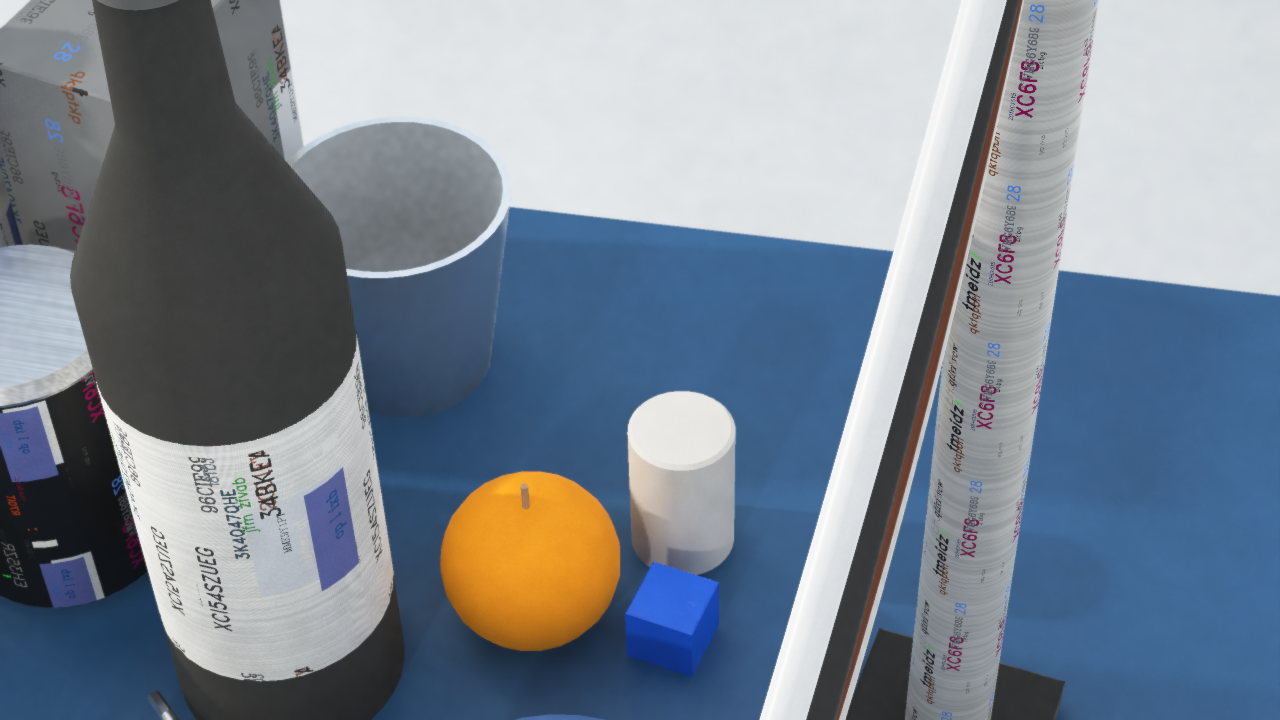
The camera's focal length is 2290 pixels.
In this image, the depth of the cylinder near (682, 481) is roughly 76 centimeters.
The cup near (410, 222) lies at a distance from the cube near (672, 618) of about 20 centimeters.
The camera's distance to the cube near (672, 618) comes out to 75 centimeters.
